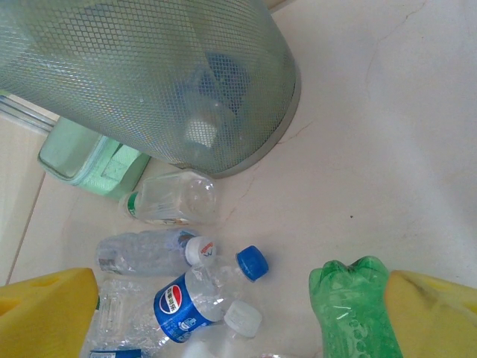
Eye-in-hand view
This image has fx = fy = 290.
If the blue cap at [250, 260] drifted to the left in the image, would it gain clearance from the green bottle at [346, 294]? Yes
Reading the image from its top edge downward, does the blue cap at [250, 260] come before the white cap at [242, 317]? Yes
In a mirror-image copy of this photo, is the blue cap at [250, 260] to the right or left of the green bottle at [346, 294]? Right
